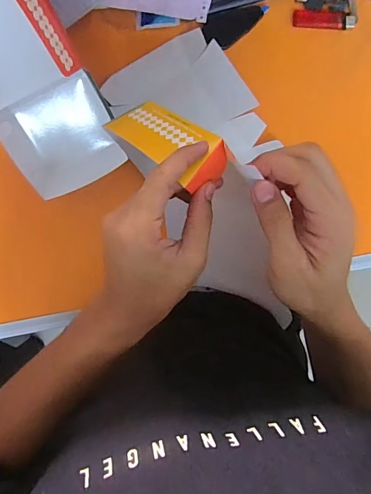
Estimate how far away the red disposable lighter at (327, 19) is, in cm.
53.3
